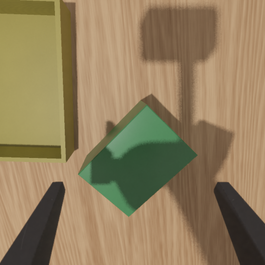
farther target (the spot at column 206, row 220, the spot at column 19, row 88) - the spot at column 206, row 220
depth reading for the box at column 135, row 159 - 7 inches
the tray at column 8, row 79 depth - 8 inches
